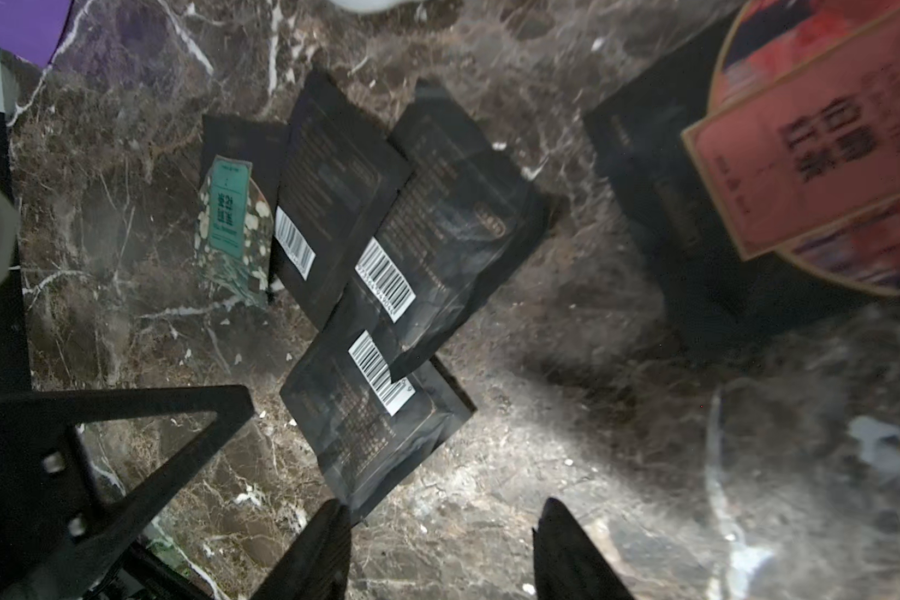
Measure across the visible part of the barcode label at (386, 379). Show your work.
Real size ~ 3.5 cm
Edges: (358, 338), (403, 403)
Apparent size = sqrt((403 - 358)**2 + (403 - 338)**2) = 79 px
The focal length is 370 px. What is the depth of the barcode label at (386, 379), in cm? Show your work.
Distance = focal length * real size / apparent size = 370 * 3.5 / 79 = 16.4 cm
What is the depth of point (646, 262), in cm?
11.6
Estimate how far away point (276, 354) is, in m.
0.204
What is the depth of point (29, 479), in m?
0.109
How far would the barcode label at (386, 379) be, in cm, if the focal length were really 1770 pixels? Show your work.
Distance = focal length * real size / apparent size = 1770 * 3.5 / 79 = 78.4 cm
